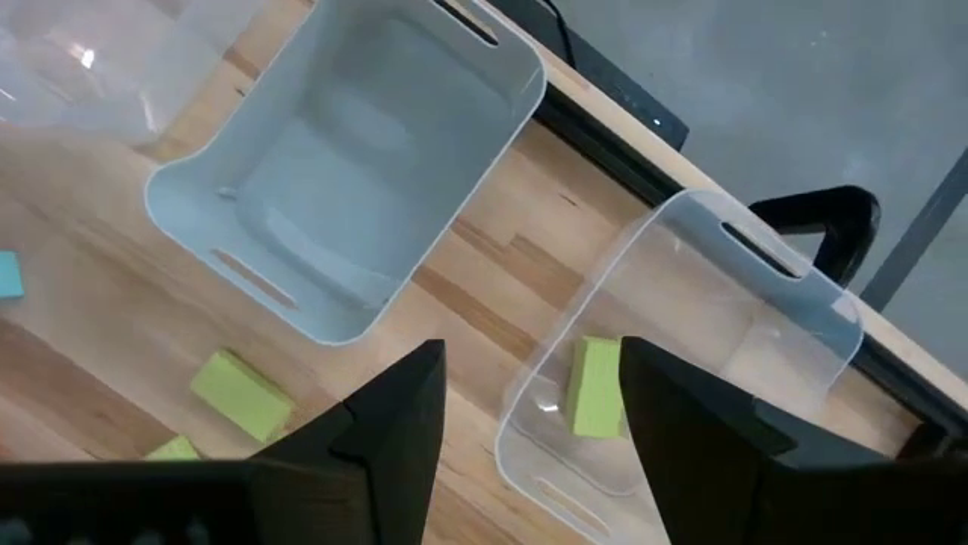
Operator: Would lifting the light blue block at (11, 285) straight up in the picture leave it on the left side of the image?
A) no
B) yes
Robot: B)
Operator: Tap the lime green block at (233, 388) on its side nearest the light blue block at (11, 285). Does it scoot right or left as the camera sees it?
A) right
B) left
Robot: A)
